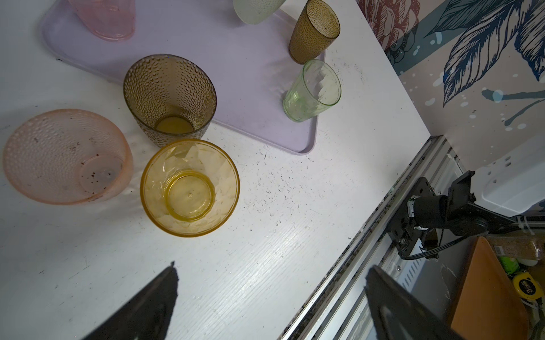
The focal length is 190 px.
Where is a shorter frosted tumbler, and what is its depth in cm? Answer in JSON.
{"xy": [307, 102], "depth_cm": 28.8}
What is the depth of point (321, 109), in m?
0.30
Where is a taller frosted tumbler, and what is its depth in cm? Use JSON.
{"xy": [250, 17], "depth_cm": 28.9}
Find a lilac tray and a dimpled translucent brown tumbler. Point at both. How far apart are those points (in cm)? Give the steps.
Lilac tray: pixel (197, 30), depth ≈ 30.9 cm
Dimpled translucent brown tumbler: pixel (313, 33), depth ≈ 31.6 cm
Offset in the image plane ≈ 18.8 cm
Depth offset = 31.6 − 30.9 = 0.7 cm
Distance = √(offset in the image plane² + depth offset²) = √(18.8² + 0.7²) = 18.8 cm
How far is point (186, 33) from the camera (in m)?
0.30
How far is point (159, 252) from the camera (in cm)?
22.6
